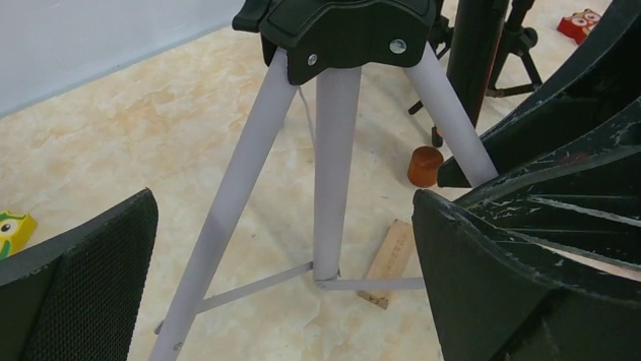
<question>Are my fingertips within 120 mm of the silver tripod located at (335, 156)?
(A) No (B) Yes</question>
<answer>B</answer>
